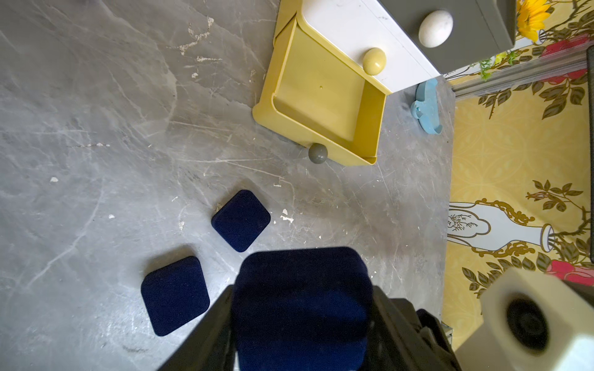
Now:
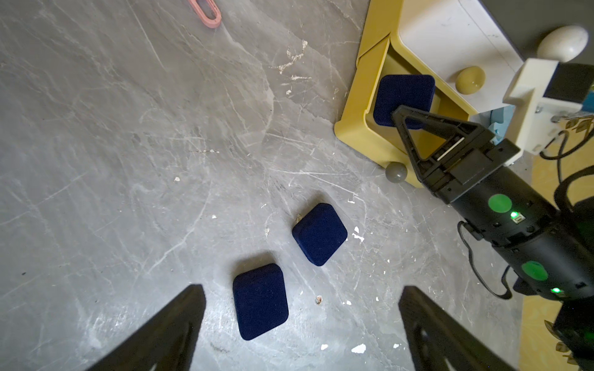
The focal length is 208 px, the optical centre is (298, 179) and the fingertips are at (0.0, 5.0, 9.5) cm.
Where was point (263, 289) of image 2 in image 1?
[176, 283]
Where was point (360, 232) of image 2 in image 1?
[289, 214]
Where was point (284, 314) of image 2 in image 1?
[204, 303]
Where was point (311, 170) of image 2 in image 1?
[229, 157]
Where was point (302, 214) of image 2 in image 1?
[222, 203]
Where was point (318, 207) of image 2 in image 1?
[238, 194]
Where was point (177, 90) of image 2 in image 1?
[40, 75]
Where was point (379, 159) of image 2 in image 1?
[303, 141]
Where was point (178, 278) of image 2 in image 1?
[70, 287]
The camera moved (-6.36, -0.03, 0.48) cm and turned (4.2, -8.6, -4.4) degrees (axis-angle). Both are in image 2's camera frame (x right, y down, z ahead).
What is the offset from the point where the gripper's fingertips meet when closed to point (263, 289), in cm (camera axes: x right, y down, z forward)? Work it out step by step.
In image 1: (176, 283)
Lens distortion: small
Corrected for the turn = (176, 283) rotated by (-4.2, 8.6, 4.4) degrees = (204, 286)
Shift in x = 204 − 263 = -59 px
Pixels from centre = 204 − 298 = -94 px
Depth = (focal length × move right − pixels from centre × move ahead) / shift = (208 × (-6.36) − (-94) × 0.48) / (-59) = (-1322.88 − (-45.12)) / (-59) = -1277.76 / (-59) = 21.7 cm
Right of the camera ≈ -3.7 cm
Down from the camera ≈ 10.7 cm
From the fingertips = (right, down, depth) − fingertips = (-3.7, 10.7, 21.7) − (0.0, 5.0, 9.5) = (-3.7, 5.7, 12.2) cm
Is that point where the fingertips would close? no
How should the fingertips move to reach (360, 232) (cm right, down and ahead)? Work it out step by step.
In image 1: (289, 214)
Lens distortion: small
Corrected for the turn = (289, 214) rotated by (-4.2, 8.6, 4.4) degrees = (317, 230)
Shift in x = 317 − 360 = -43 px
Pixels from centre = 317 − 298 = 19 px
Depth = (focal length × move right − pixels from centre × move ahead) / shift = (208 × (-6.36) − 19 × 0.48) / (-43) = (-1322.88 − 9.12) / (-43) = -1332 / (-43) = 31.0 cm
Right of the camera ≈ 9.2 cm
Down from the camera ≈ 7.4 cm
From the fingertips = (right, down, depth) − fingertips = (9.2, 7.4, 31.0) − (0.0, 5.0, 9.5) = (9.2, 2.4, 21.5) cm
Is that point where the fingertips would close? no
